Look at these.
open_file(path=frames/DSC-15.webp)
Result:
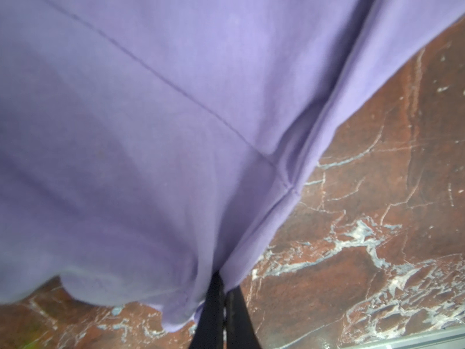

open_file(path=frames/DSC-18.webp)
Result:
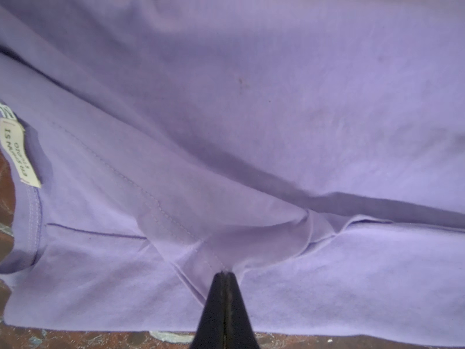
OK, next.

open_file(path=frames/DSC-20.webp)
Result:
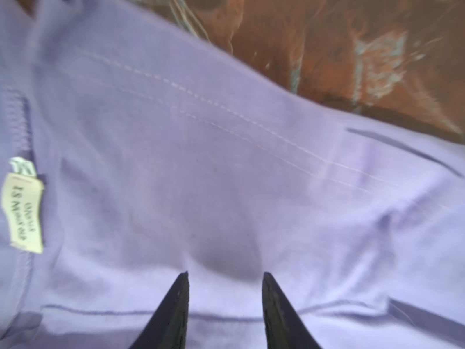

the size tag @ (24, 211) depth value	94 mm
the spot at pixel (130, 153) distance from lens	93 mm
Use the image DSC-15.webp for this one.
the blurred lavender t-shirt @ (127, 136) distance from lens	63 mm
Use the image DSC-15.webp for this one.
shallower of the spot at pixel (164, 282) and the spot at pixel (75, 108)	the spot at pixel (75, 108)
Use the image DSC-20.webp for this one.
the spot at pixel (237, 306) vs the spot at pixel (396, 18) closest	the spot at pixel (396, 18)
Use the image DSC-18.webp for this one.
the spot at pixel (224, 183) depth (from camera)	113 mm
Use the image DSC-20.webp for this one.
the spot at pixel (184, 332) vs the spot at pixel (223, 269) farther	the spot at pixel (223, 269)
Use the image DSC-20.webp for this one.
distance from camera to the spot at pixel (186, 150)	95 mm
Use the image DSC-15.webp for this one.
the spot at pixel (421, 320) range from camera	166 mm
